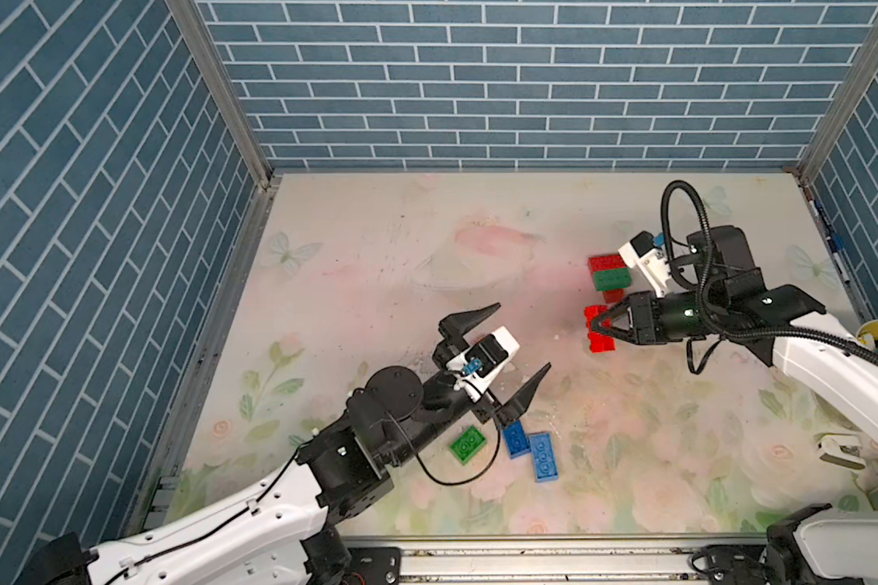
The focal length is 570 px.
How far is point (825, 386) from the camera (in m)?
0.543
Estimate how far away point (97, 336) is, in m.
0.768
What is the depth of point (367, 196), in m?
1.206
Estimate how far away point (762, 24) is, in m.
1.009
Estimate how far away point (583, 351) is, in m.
0.966
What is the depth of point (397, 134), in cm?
119.7
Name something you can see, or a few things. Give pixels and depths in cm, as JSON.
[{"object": "green square lego brick", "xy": [466, 447], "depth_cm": 85.2}, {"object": "white small clip device", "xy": [834, 447], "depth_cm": 84.4}]
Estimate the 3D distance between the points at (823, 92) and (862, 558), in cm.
85.5
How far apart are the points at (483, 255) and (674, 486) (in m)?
0.506
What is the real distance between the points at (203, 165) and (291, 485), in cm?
71.0
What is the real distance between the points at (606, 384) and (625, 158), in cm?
52.9
